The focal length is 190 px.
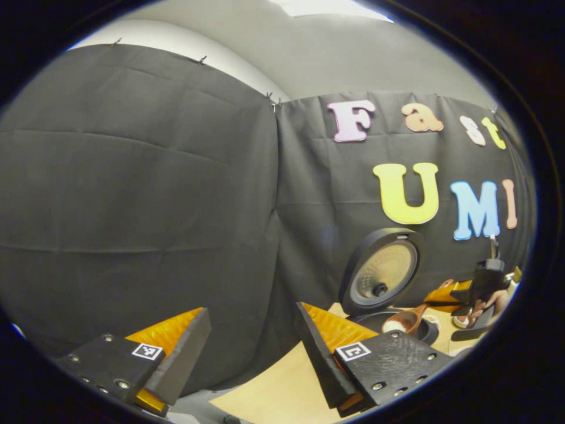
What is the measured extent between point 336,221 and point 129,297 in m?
0.989

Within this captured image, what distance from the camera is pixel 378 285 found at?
46.0 cm

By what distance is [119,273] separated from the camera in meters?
0.402

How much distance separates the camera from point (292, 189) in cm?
107.3

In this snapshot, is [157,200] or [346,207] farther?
[346,207]

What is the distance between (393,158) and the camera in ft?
2.786

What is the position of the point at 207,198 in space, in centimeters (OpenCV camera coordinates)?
(-30.6, -6.6, 72.3)

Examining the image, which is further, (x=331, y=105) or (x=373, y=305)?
(x=331, y=105)

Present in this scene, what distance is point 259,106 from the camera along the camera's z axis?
1.110 meters

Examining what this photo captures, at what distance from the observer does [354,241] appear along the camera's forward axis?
891 mm

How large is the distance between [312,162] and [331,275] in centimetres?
72.5

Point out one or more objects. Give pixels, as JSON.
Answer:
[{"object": "spoon", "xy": [404, 321]}]

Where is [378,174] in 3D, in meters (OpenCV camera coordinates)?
(0.506, -0.217, 0.871)

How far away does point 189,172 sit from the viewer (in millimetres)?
660

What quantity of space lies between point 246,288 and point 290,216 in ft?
1.655

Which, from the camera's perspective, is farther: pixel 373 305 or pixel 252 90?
pixel 252 90

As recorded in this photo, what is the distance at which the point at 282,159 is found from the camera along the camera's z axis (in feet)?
3.738

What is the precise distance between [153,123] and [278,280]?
109.6 cm
